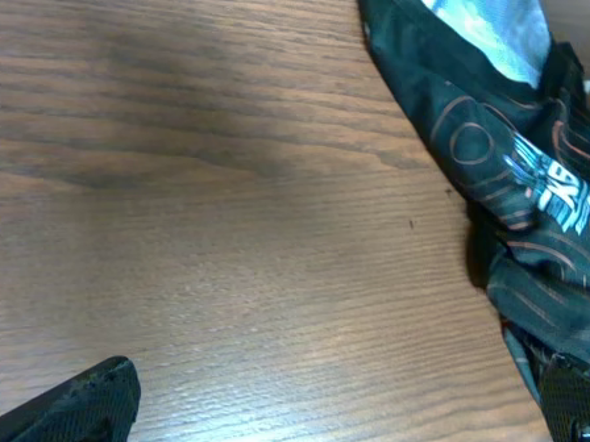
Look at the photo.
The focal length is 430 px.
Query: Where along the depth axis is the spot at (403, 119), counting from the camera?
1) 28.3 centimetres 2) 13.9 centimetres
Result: 1
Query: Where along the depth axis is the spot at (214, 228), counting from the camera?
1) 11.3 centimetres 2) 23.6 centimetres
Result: 2
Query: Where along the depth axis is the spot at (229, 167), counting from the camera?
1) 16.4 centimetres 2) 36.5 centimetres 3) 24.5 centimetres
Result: 3
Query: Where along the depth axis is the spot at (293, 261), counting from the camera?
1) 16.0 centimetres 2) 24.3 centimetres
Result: 2
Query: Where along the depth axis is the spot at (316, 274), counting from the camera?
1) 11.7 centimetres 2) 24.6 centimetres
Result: 2
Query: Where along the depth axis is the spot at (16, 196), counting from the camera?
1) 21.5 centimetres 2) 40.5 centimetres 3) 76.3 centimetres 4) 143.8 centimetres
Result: 1
